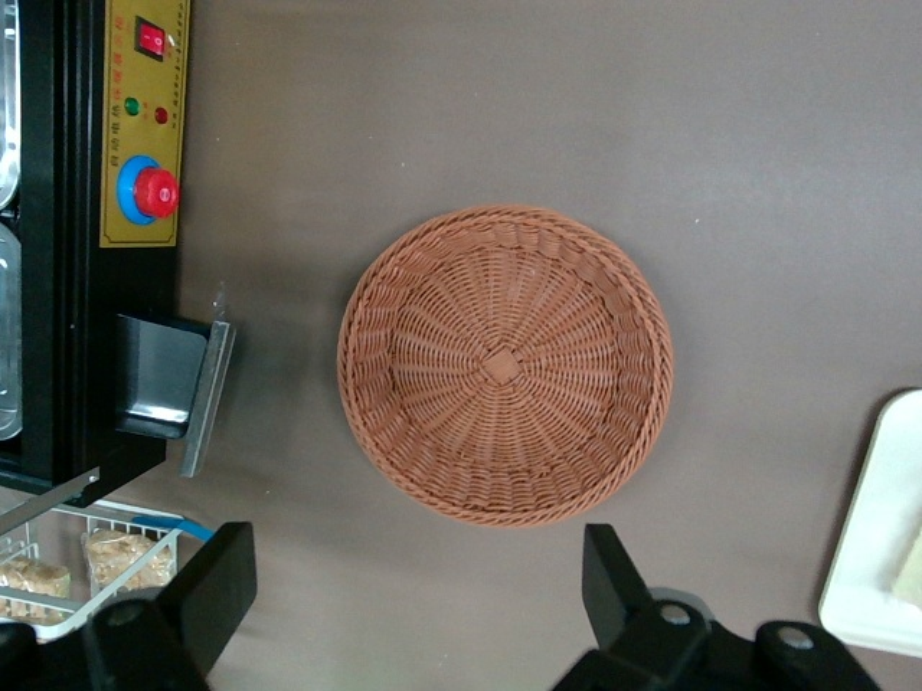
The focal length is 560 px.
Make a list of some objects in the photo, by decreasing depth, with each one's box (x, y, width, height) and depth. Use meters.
- white wire basket: [0, 501, 183, 140], 0.602 m
- white rectangular plate: [820, 390, 102, 266], 0.543 m
- round wicker basket: [339, 206, 334, 321], 0.527 m

